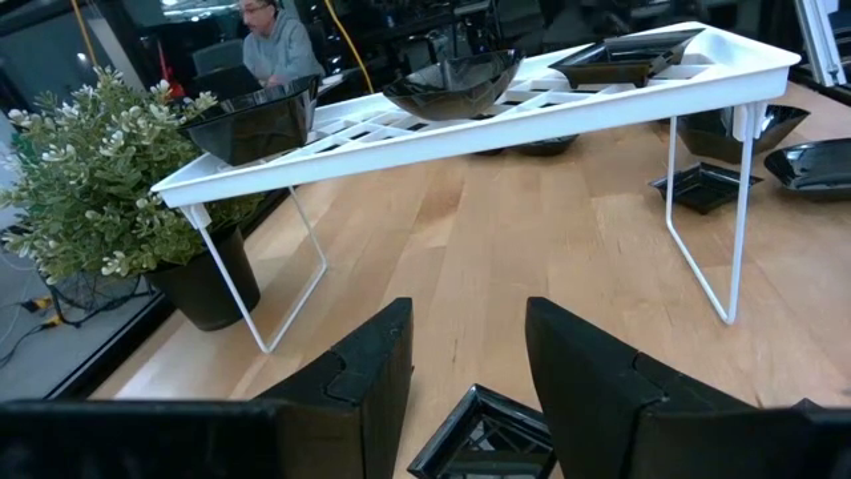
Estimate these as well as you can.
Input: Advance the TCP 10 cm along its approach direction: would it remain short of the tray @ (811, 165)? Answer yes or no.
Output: Yes
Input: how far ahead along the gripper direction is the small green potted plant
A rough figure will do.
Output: About 19 cm.
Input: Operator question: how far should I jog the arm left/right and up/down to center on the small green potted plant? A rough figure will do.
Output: The move is 23 cm to the left and 2 cm up.
